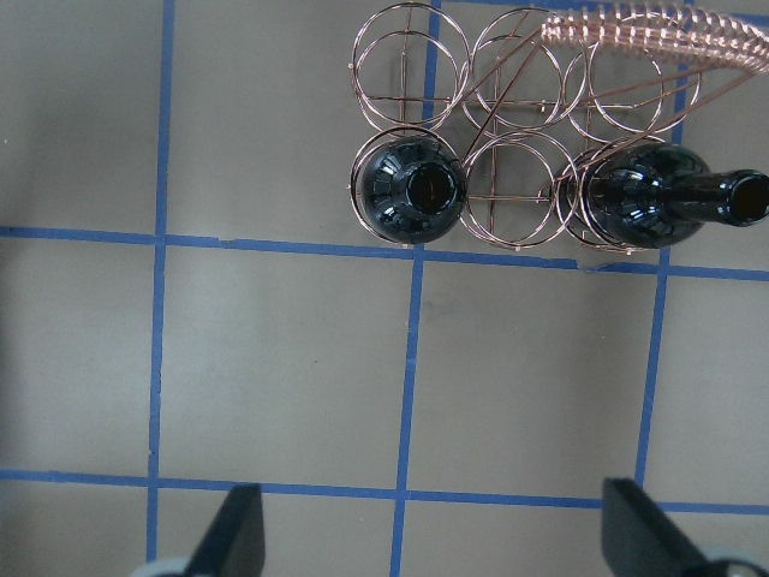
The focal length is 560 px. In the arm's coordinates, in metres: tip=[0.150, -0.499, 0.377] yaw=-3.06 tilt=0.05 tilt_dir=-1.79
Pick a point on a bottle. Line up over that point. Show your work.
Bottle: pixel (415, 183)
Spot straight below the gripper: (395, 333)
Error right in the image ≈ 0.005 m
Error up in the image ≈ 0.106 m
Image right, in the arm's axes = (cos(yaw), sin(yaw)) = (cos(-3.06), sin(-3.06)) = (-0.997, -0.082)
Image up, in the arm's axes = (-sin(yaw), cos(yaw)) = (0.082, -0.997)
Move = error right · image right + error up · image up = 0.005 · (-0.997, -0.082) + 0.106 · (0.082, -0.997) = (0.004, -0.106) m
Target = tip + move = (0.150, -0.499) + (0.004, -0.106) = (0.154, -0.605) m
Distance to move = √(0.004² + (-0.106)²) = 0.106 m
Lined up already (within 0.02 m)? 0.106 ≥ 0.02, so no
